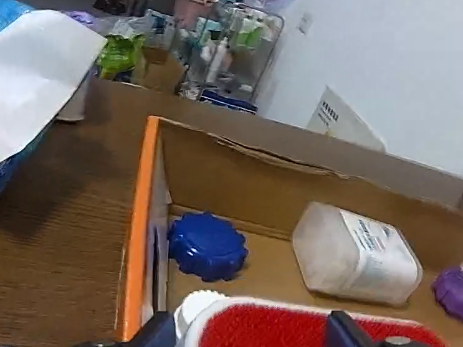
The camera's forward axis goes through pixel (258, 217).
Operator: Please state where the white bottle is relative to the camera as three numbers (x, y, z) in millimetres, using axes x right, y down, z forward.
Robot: (65, 32, 301)
